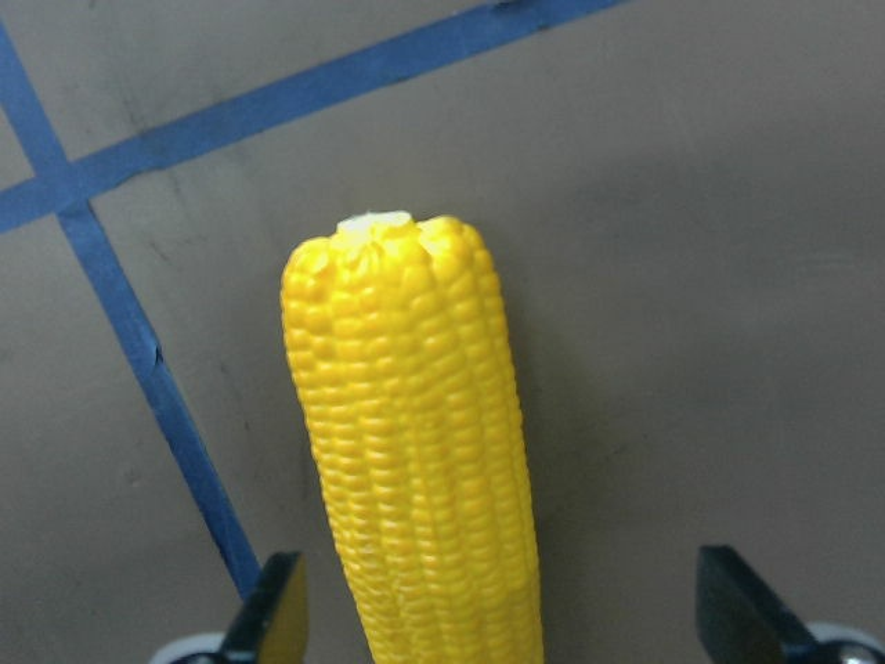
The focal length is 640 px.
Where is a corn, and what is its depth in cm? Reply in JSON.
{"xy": [397, 349], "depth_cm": 13.2}
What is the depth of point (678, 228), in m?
0.167
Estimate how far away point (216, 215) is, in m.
0.171
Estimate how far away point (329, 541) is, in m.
0.195
